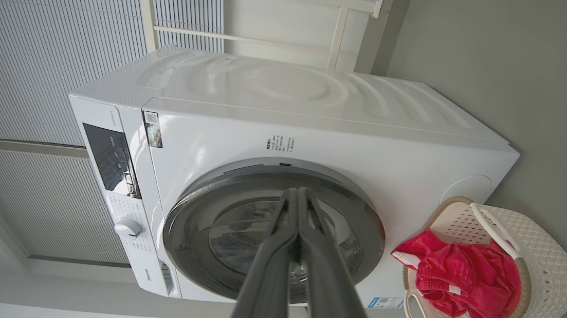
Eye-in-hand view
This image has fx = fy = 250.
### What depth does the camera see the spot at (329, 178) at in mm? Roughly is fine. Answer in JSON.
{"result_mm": 482}

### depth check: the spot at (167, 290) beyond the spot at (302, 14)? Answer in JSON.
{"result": false}

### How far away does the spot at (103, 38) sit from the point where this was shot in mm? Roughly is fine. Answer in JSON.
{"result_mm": 1380}

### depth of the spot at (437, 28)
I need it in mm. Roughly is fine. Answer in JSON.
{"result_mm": 894}

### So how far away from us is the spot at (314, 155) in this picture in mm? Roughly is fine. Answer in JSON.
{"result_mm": 502}

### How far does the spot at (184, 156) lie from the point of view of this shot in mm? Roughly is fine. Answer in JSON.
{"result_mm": 510}

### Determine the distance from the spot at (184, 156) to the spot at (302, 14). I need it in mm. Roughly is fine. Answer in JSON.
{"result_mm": 1167}

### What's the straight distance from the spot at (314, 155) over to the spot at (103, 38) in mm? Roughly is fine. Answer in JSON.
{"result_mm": 1496}

